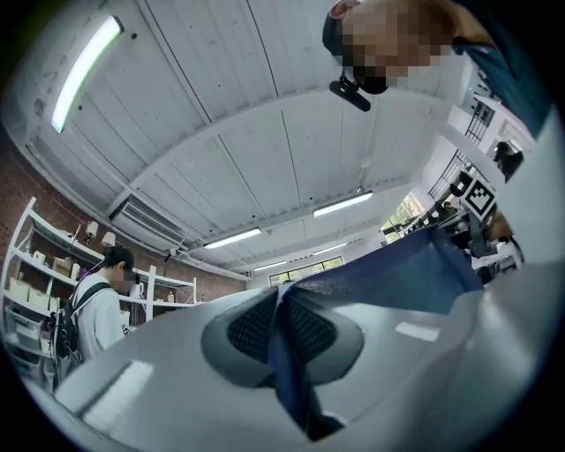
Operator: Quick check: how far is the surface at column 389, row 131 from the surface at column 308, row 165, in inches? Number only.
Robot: 57.9
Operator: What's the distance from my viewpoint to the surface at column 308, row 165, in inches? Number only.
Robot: 73.0
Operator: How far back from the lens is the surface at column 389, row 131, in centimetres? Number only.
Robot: 147.1
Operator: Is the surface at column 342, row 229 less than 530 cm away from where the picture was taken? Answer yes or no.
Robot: yes
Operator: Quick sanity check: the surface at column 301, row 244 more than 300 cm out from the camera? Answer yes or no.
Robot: yes
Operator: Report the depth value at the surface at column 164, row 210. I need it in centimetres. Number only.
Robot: 184.7
